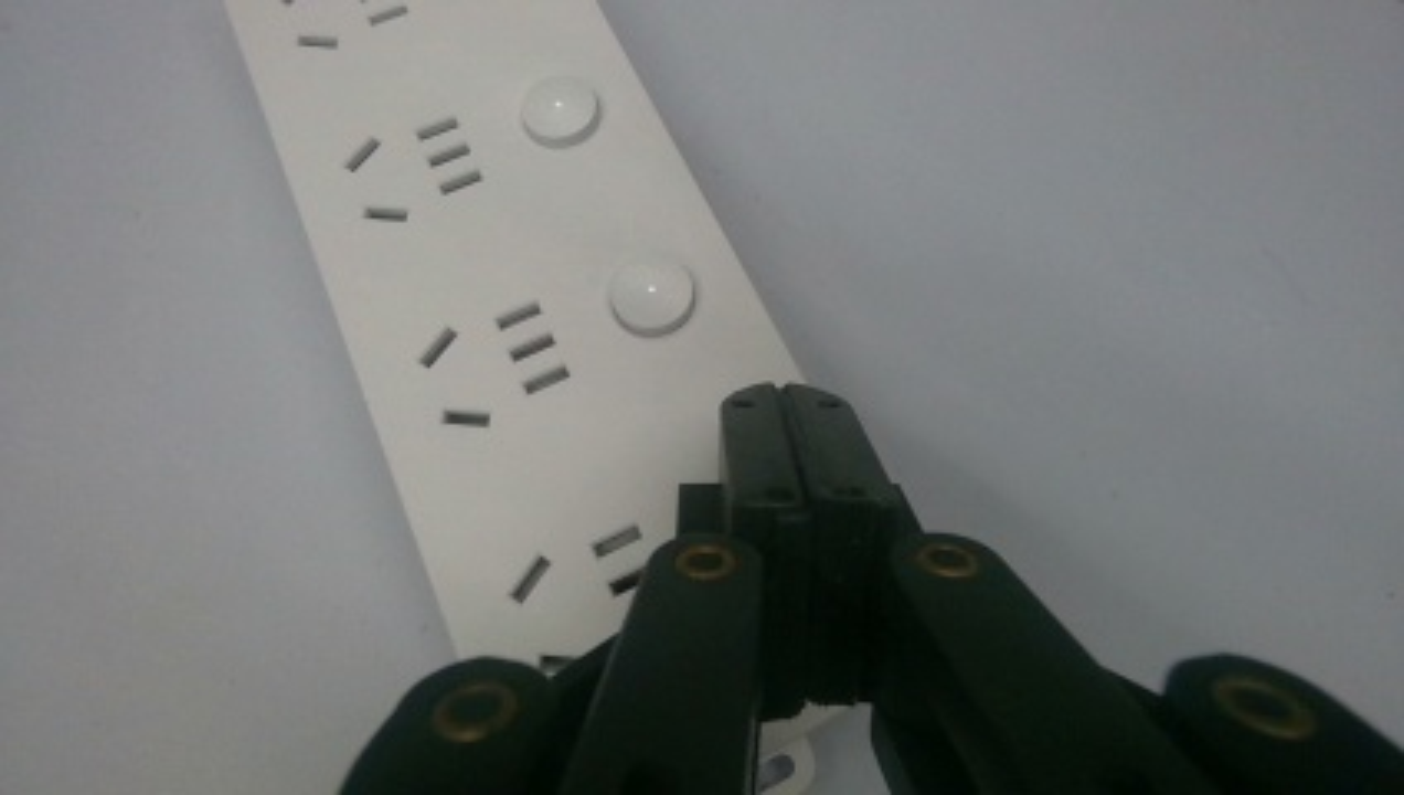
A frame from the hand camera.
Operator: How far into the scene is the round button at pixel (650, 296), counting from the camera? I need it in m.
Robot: 0.119 m
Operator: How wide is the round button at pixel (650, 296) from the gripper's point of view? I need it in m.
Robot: 0.014 m
